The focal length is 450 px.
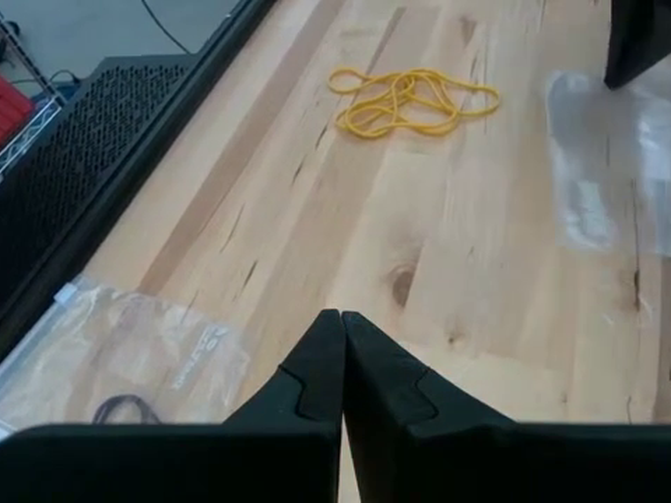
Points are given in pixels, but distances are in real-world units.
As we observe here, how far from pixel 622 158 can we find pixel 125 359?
33.8cm

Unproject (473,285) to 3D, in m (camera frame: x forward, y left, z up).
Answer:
(0.264, -0.078, -0.020)

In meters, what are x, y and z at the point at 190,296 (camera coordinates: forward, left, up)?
(0.289, 0.095, -0.030)

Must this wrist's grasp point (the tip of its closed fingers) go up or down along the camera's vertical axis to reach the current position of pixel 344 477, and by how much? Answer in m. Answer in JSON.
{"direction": "down", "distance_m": 0.087}

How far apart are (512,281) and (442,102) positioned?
0.529 feet

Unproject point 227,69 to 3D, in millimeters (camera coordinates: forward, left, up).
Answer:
(437, 106, 178)

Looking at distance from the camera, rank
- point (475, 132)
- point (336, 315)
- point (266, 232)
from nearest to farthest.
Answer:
point (336, 315) < point (266, 232) < point (475, 132)

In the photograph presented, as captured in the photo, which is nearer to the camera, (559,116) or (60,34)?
(559,116)

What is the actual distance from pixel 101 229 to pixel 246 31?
0.861 feet

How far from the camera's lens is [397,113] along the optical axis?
35.8 cm

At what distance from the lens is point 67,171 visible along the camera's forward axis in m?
0.63

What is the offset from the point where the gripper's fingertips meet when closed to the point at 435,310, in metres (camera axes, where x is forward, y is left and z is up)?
(0.149, -0.054, -0.013)

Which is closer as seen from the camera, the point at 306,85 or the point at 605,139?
the point at 605,139

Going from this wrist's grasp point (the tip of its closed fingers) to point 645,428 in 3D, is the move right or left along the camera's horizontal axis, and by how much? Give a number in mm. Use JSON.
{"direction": "right", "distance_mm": 23}

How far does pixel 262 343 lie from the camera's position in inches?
10.34

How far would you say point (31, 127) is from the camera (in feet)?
3.39

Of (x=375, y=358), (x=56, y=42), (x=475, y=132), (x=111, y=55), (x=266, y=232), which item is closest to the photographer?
(x=375, y=358)

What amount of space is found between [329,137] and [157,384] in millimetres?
218

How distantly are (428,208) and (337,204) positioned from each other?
0.06 m

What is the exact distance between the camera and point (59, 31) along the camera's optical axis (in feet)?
7.63

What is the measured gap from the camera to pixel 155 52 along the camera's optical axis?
198.3 centimetres

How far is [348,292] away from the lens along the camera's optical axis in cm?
27.3

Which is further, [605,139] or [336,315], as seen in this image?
[605,139]

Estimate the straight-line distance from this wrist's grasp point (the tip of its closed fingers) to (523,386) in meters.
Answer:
0.16

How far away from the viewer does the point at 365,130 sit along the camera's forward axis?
0.35 m

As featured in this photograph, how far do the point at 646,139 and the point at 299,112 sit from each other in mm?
246

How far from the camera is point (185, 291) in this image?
11.48 inches
